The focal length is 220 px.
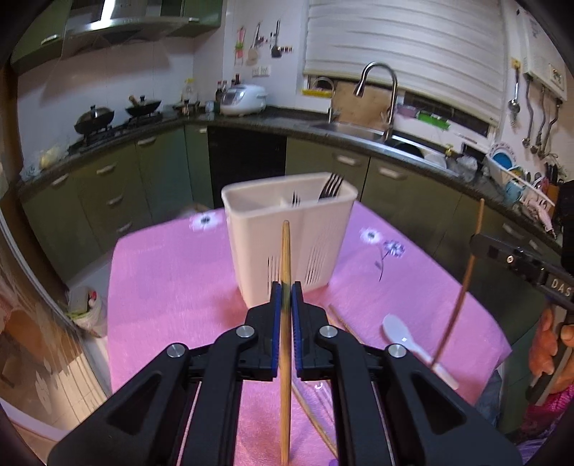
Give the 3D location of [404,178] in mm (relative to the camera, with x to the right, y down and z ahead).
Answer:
(465, -221, 756)

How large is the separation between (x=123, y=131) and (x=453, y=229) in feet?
6.353

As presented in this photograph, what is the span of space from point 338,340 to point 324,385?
19.2 cm

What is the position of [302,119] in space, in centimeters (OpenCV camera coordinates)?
(10.6, -71.5, 122.9)

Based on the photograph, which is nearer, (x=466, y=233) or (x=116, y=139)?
(x=466, y=233)

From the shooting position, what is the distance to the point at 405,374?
52 mm

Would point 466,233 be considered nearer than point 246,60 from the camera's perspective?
Yes

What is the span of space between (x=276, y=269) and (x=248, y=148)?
1038 millimetres

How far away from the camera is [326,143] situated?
2.873 feet

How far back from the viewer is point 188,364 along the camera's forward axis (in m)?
0.063

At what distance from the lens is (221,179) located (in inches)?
54.78

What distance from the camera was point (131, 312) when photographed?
257 millimetres

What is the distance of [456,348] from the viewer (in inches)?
8.97

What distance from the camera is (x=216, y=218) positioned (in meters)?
0.460

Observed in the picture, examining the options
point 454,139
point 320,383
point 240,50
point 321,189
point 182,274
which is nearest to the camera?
point 320,383

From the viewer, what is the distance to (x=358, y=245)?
41.3 centimetres

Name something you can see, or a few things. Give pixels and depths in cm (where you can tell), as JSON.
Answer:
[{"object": "table", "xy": [172, 286], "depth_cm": 30.7}, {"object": "light chopstick", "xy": [285, 258]}]

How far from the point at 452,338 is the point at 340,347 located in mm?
322
